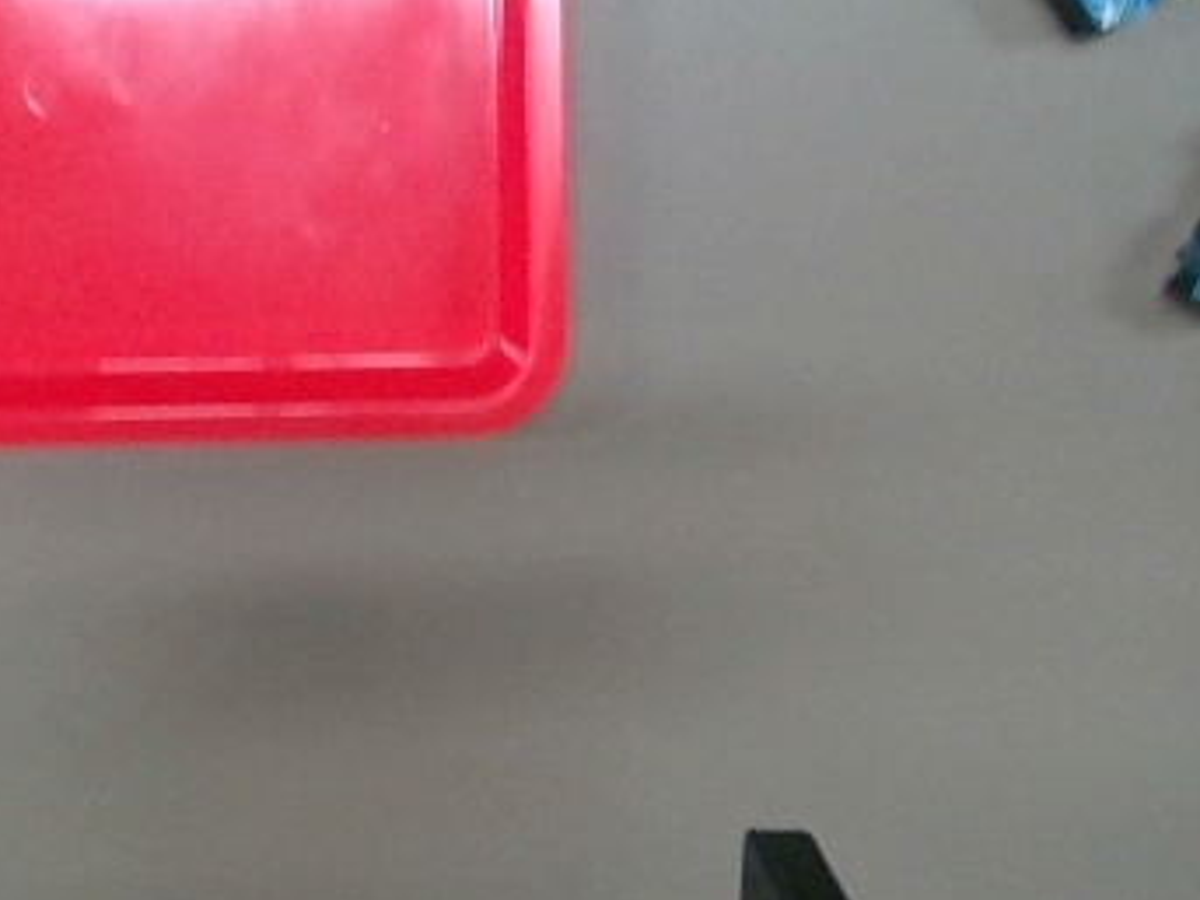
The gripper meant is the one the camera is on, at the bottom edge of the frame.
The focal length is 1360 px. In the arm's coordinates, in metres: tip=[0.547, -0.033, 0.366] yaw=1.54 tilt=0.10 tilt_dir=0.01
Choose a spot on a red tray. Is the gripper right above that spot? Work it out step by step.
Red tray: pixel (106, 50)
Going straight down, the gripper lands at: (400, 325)
Error right in the image ~ -0.108 m
Error up in the image ~ 0.107 m
Image right, in the arm's axes = (cos(yaw), sin(yaw)) = (cos(1.54), sin(1.54)) = (0.031, 1.000)
Image up, in the arm's axes = (-sin(yaw), cos(yaw)) = (-1.000, 0.031)
Move = error right * image right + error up * image up = -0.108 * (0.031, 1.000) + 0.107 * (-1.000, 0.031) = (-0.110, -0.105) m
New position = tip + move = (0.547, -0.033) + (-0.110, -0.105) = (0.437, -0.138) m
Length of the move = sqrt((-0.110)**2 + (-0.105)**2) = 0.152 m
Lined up (within 0.02 m)? 0.152 >= 0.02, so no
